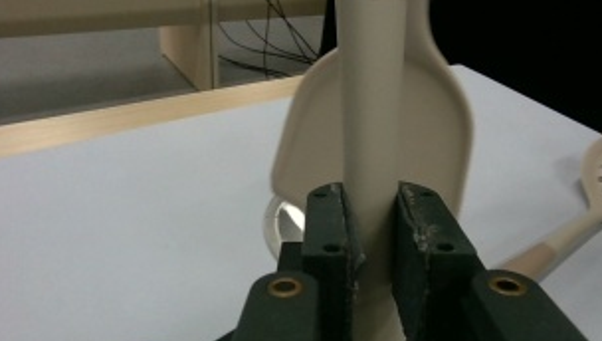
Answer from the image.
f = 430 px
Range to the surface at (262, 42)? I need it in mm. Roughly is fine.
2281

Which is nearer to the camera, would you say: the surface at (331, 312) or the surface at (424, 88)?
surface at (331, 312)

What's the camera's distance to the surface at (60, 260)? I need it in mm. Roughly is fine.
280

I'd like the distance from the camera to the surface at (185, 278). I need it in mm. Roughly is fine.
277

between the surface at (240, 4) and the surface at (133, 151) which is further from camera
surface at (240, 4)

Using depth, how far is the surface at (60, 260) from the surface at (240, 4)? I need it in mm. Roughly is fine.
1689

